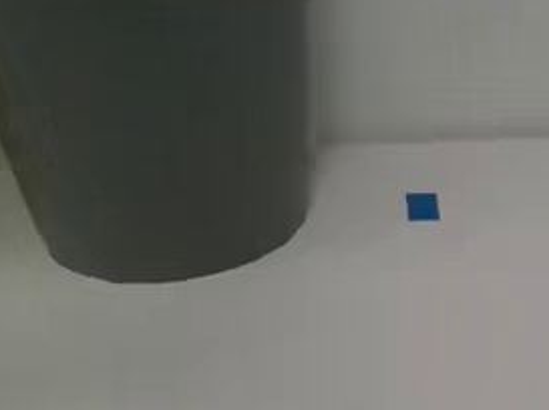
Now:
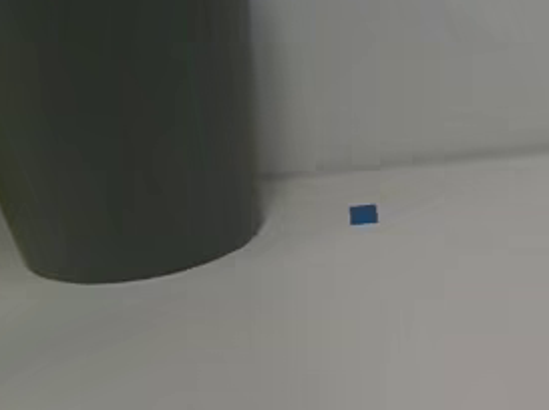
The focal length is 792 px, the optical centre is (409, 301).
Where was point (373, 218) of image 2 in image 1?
[432, 210]
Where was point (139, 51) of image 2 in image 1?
[180, 28]
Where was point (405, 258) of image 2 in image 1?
[469, 274]
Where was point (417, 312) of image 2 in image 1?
[484, 357]
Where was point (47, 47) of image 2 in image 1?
[71, 21]
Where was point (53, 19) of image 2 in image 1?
out of view
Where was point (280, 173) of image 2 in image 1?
[328, 138]
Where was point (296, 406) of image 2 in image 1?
out of view
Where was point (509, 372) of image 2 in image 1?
out of view
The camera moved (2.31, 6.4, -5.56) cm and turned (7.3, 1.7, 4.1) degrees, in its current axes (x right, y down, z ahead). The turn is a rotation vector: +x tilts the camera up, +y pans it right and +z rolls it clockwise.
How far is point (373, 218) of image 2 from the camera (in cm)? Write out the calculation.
In image 1: (432, 210)
Lens distortion: small
Corrected for the turn = (432, 210) rotated by (-7.3, -1.7, -4.1) degrees = (405, 311)
Disparity in y = 311 - 218 = 93 px
Pixels from centre = 311 - 301 = 10 px
Depth = (focal length * move down - pixels from centre * move ahead) / disparity = (792 * 6.4 - 10 * (-5.56)) / 93 = (5068.8 - (-55.6)) / 93 = 5124.4 / 93 = 55.1 cm
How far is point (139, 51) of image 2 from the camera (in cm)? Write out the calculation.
In image 1: (180, 28)
Lens distortion: small
Corrected for the turn = (180, 28) rotated by (-7.3, -1.7, -4.1) degrees = (147, 152)
Disparity in y = 152 - 51 = 101 px
Pixels from centre = 152 - 301 = -149 px
Depth = (focal length * move down - pixels from centre * move ahead) / disparity = (792 * 6.4 - (-149) * (-5.56)) / 101 = (5068.8 - 828.44) / 101 = 4240.36 / 101 = 42.0 cm
